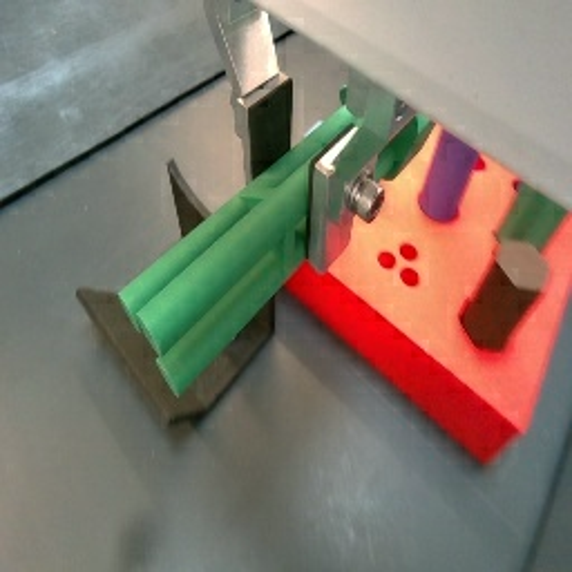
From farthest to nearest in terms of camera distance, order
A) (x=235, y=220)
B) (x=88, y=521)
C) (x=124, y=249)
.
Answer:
(x=124, y=249) > (x=88, y=521) > (x=235, y=220)

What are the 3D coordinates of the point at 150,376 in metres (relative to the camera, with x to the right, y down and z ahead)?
(-0.092, 0.048, 0.248)

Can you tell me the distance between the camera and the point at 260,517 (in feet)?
0.763

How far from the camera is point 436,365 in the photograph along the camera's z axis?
0.775 feet

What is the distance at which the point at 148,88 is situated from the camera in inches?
17.54

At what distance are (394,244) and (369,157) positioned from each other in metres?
0.174

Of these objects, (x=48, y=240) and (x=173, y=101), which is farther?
(x=173, y=101)

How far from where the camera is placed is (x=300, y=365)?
287 millimetres

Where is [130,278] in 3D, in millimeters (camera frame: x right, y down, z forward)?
(-140, -6, 327)

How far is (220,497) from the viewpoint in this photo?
238 mm

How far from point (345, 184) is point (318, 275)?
16.1cm

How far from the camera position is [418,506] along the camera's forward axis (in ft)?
0.778

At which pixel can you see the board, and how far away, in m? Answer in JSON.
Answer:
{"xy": [425, 349], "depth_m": 0.238}

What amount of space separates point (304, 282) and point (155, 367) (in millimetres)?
130

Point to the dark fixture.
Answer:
[157, 369]

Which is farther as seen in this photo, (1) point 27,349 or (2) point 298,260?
(1) point 27,349

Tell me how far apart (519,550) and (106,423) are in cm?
29.4

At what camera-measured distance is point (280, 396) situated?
0.899ft

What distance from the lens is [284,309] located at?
1.027 ft
